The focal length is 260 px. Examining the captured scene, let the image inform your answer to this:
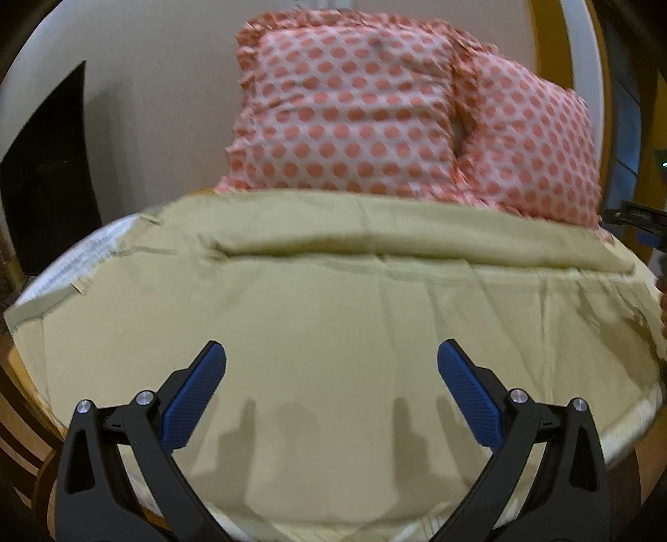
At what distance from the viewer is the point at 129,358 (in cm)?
13.9

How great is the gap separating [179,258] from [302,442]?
0.746 ft

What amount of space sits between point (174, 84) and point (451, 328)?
31.64 inches

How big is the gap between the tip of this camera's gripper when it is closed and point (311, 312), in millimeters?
67

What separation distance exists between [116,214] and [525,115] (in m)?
1.21

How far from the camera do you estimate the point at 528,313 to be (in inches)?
7.12

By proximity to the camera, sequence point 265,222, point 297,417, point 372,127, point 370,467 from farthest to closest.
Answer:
1. point 372,127
2. point 265,222
3. point 297,417
4. point 370,467

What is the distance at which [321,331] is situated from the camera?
179 millimetres

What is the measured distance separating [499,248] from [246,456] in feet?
1.03

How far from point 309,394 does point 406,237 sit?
18.9 cm

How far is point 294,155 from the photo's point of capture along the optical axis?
42.7 centimetres

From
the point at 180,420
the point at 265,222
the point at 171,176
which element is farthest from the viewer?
the point at 171,176

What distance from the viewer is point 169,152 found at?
55.7cm

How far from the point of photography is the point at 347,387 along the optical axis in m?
0.14

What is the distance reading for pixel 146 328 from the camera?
16.7cm

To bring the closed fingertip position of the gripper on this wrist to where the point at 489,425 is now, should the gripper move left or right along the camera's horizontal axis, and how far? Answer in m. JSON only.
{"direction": "right", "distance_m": 0.050}

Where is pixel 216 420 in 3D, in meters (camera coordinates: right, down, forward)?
(-0.065, 0.082, 0.115)

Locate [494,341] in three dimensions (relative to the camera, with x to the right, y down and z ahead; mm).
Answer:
(119, 50, 157)

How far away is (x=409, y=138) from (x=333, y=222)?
23.8 centimetres

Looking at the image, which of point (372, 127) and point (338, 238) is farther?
point (372, 127)

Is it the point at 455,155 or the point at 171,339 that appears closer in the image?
the point at 171,339

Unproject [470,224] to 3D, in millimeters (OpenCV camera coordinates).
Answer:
(205, -73, 338)

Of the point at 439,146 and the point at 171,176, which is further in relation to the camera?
the point at 171,176

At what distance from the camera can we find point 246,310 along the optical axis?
193mm

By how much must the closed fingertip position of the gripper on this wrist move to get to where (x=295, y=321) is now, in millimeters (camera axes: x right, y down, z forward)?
(-27, 1, 56)

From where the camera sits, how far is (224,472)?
90mm

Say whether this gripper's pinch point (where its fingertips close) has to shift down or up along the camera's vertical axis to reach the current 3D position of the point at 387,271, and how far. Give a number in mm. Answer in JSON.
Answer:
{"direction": "up", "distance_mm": 36}
